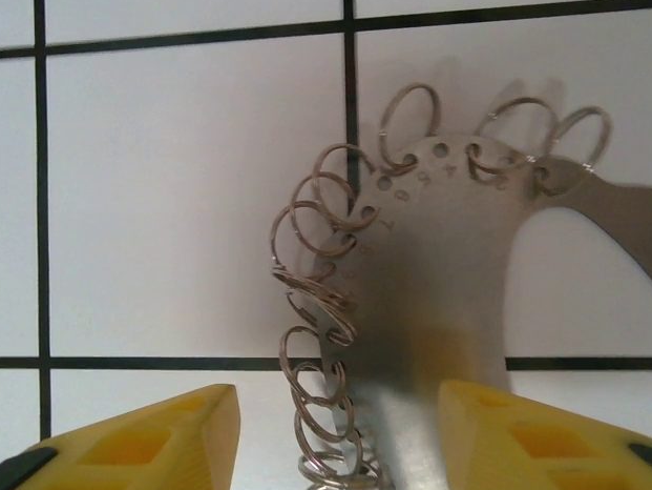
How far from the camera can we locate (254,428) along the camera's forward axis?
124mm

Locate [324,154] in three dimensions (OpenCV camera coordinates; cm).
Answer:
(0.0, -2.7, 12.4)

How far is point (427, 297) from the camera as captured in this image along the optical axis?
0.119 m

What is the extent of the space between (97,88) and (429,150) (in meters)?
0.106

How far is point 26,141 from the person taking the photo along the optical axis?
0.135m

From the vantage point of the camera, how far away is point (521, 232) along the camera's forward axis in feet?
0.383

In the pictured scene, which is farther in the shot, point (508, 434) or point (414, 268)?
point (414, 268)

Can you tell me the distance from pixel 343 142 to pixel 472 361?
7.3 cm

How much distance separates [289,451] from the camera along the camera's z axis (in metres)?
0.123

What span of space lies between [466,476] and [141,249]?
4.25 inches

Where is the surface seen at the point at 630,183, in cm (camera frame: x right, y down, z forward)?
(8.5, -1.7, 11.4)

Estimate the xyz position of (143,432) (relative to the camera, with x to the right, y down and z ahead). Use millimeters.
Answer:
(-31, 32, 71)

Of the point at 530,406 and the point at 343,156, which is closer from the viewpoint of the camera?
the point at 530,406

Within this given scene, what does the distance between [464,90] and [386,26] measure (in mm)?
30

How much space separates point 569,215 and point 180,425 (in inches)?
4.37

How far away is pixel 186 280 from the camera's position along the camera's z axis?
0.128 m

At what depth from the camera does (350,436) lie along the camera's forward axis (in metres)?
0.120

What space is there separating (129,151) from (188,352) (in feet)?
0.215

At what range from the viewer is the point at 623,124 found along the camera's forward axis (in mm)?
114

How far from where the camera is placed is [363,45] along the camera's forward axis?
0.123 m
